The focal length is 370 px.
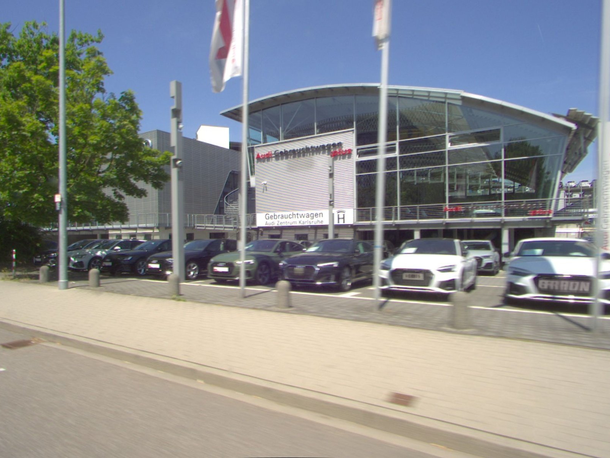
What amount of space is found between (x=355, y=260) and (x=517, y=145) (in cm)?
2429

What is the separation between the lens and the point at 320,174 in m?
27.8

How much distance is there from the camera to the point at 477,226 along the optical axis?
74.7 ft

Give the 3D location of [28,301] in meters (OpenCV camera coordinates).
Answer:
(-6.09, 1.53, 7.91)

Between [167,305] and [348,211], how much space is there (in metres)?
19.4

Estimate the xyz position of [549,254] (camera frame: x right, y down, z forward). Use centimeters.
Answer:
(519, 53, 824)

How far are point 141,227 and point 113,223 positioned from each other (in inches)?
977

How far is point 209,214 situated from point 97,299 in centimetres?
3564

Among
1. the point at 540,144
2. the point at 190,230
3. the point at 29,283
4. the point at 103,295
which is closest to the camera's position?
the point at 103,295

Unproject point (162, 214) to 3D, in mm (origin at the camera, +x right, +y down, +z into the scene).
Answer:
(-14376, -1373, 37056)

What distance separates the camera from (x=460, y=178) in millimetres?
40338

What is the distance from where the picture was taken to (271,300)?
7890 mm

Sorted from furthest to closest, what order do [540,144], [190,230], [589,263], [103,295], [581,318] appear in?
[190,230] > [540,144] > [103,295] > [589,263] > [581,318]

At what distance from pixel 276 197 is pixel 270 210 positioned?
119 centimetres

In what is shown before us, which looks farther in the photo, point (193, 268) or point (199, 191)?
point (199, 191)

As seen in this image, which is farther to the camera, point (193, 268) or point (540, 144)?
point (540, 144)

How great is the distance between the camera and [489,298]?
9098mm

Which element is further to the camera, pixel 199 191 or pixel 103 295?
pixel 199 191

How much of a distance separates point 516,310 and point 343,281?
375cm

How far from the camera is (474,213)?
21829 mm

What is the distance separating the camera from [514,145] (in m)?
28.8

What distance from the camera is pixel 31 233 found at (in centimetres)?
1910

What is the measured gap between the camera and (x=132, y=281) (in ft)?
37.6
